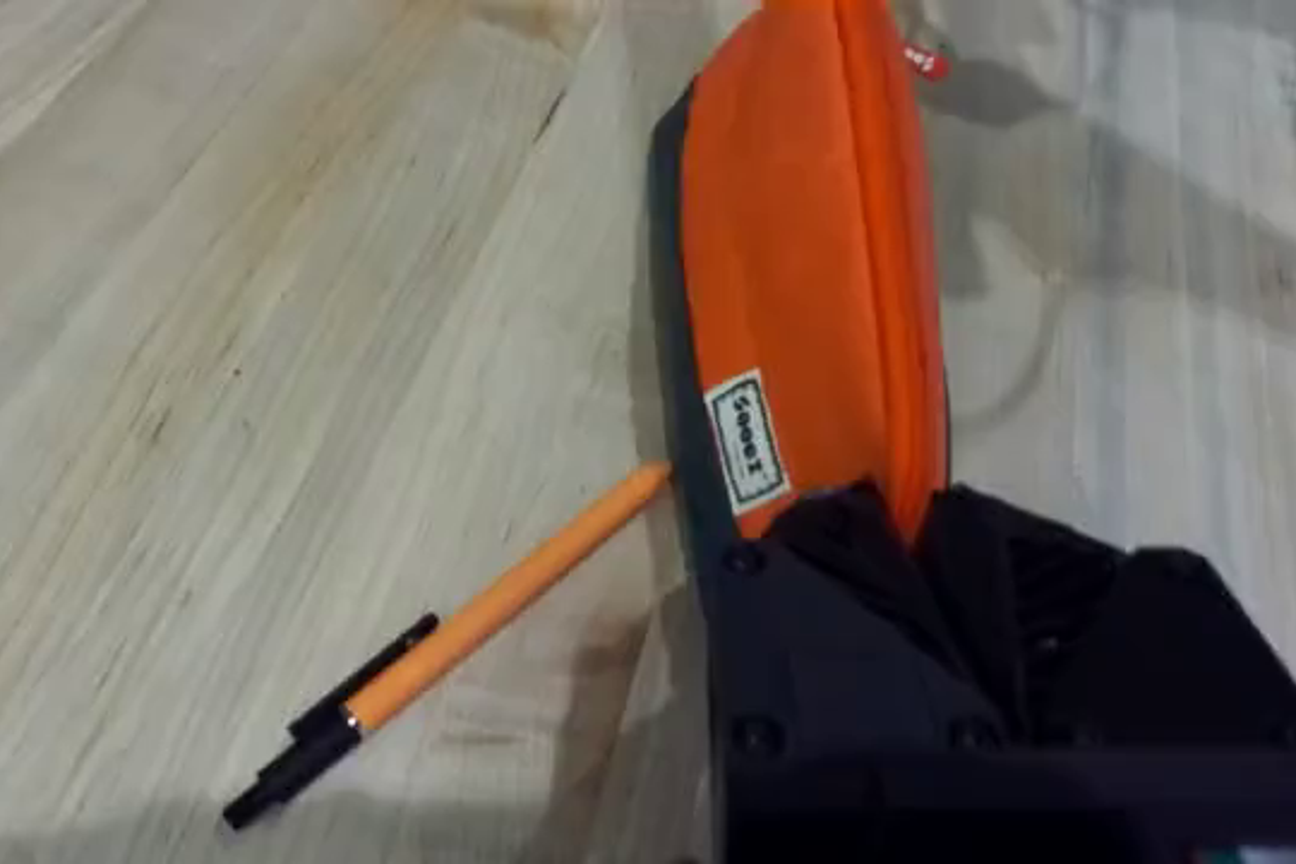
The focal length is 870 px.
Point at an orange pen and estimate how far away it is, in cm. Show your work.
Pixel: (500, 603)
Endpoints: (223, 817), (661, 461)
Size in the image = sqrt((661 - 223)^2 + (817 - 461)^2) = 564 px
True size ≈ 14.3 cm
Depth = focal length * true size / size in the image = 870 * 14.3 / 564 = 22.1 cm
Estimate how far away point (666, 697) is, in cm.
24.5
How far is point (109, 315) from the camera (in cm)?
24.8
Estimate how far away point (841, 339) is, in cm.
20.7
